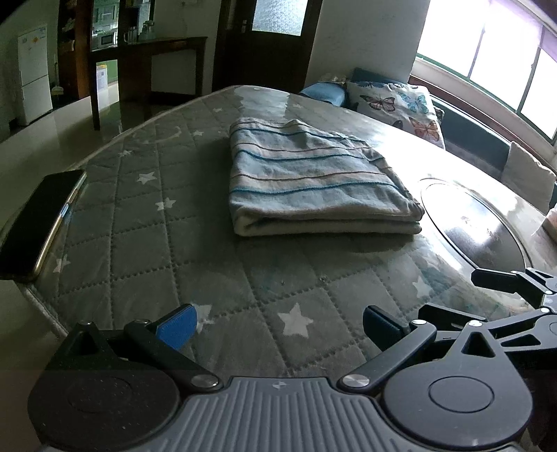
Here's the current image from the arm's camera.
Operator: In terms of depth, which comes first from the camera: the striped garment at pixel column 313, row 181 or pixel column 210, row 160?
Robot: striped garment at pixel column 313, row 181
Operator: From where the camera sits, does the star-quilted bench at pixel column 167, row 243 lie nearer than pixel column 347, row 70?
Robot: yes
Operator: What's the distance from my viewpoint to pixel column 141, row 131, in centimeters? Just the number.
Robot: 35.0
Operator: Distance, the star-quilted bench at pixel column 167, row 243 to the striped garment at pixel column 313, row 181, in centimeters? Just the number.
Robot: 15.7
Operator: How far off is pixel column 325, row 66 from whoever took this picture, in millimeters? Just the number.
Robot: 1639
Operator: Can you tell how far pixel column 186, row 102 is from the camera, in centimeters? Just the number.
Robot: 219.4
